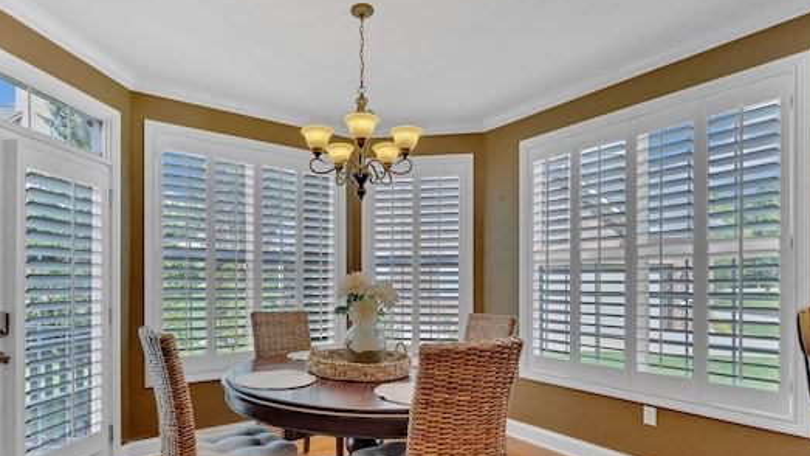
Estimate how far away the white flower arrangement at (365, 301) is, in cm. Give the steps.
Endpoints: (337, 298), (397, 298)
True size ≈ 29.8 cm
Size in the image = 397 - 337 = 60 px
Focal length ≈ 480 px
Depth = focal length · true size / size in the image = 480 · 29.8 / 60 = 238.4 cm
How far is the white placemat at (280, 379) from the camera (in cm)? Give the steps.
Endpoints: (234, 379), (316, 379)
True size ≈ 38.2 cm
Size in the image = 316 - 234 = 82 px
Depth = focal length · true size / size in the image = 480 · 38.2 / 82 = 223.6 cm
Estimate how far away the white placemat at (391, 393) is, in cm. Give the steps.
Endpoints: (374, 389), (413, 394)
True size ≈ 16.8 cm
Size in the image = √((413 - 374)² + (394 - 389)²) = 39 px
Depth = focal length · true size / size in the image = 480 · 16.8 / 39 = 206.8 cm
